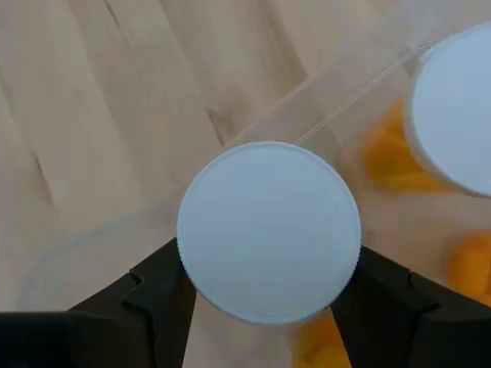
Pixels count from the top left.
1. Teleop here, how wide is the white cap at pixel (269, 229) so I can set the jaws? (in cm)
4.4 centimetres
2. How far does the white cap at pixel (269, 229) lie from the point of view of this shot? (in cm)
8.0 centimetres
